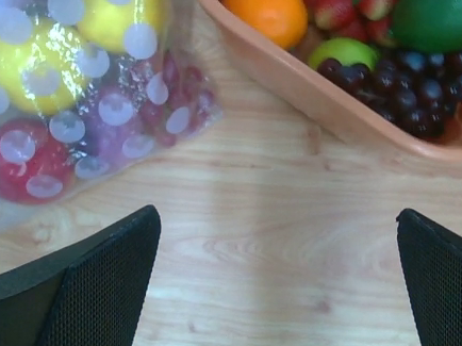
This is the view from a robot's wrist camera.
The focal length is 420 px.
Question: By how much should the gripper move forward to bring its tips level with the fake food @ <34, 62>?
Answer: 0.169 meters

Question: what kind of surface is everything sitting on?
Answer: it's all on a light wood-grain surface.

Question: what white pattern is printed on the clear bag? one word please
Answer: dots

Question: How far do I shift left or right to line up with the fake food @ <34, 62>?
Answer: left by 0.180 meters

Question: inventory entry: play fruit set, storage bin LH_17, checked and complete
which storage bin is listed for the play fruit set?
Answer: the play fruit set is listed under storage bin LH_17.

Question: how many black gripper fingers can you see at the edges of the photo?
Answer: there are two black gripper fingers.

